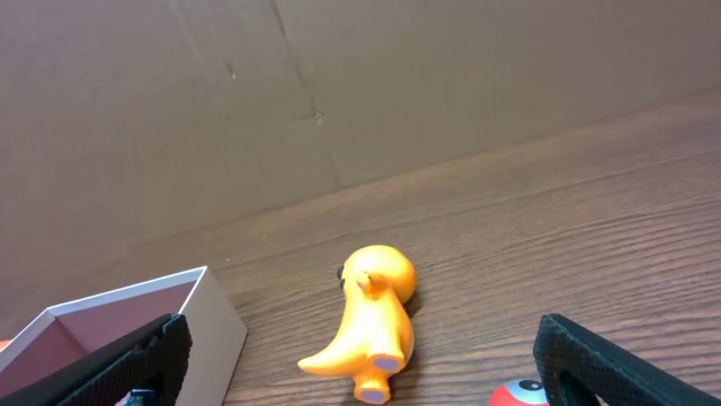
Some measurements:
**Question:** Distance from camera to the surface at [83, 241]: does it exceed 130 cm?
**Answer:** nope

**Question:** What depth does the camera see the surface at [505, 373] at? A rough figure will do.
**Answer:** 26 cm

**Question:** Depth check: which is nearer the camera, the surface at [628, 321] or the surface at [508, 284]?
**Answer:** the surface at [628, 321]

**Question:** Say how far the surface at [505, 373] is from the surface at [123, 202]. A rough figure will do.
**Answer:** 68 cm

